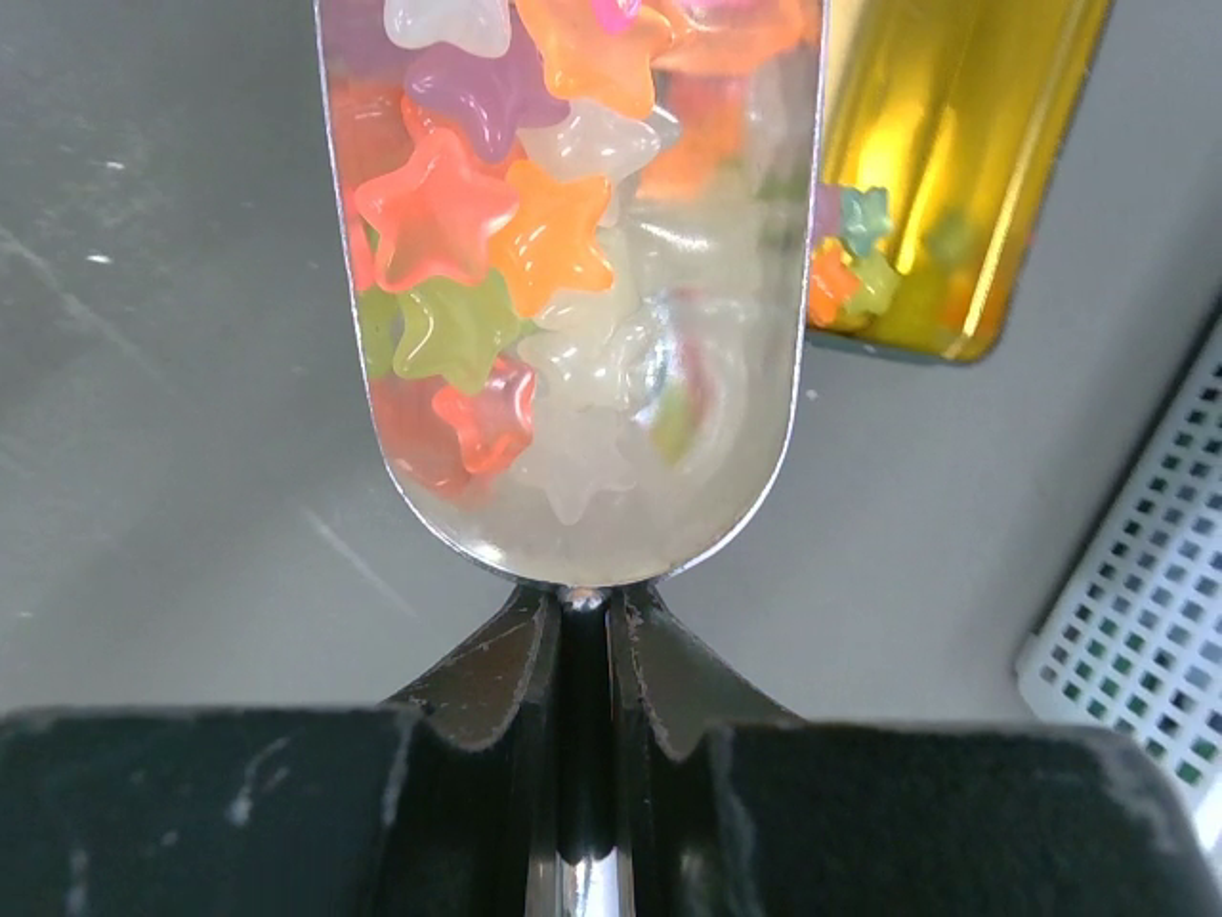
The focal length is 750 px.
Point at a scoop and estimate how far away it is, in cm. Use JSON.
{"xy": [575, 182], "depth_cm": 9.3}
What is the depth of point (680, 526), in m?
0.11
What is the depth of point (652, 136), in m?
0.09
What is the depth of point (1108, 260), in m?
0.29
